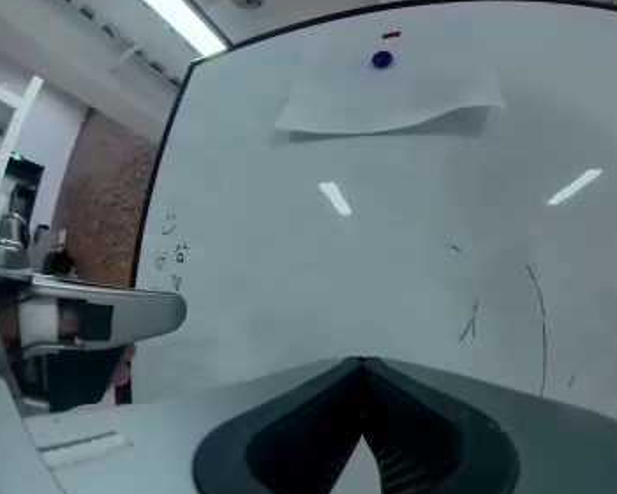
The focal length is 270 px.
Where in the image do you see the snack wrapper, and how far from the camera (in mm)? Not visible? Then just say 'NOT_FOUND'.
NOT_FOUND
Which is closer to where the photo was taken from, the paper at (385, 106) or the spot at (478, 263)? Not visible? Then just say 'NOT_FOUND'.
the spot at (478, 263)
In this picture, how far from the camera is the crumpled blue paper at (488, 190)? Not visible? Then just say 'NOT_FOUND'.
NOT_FOUND
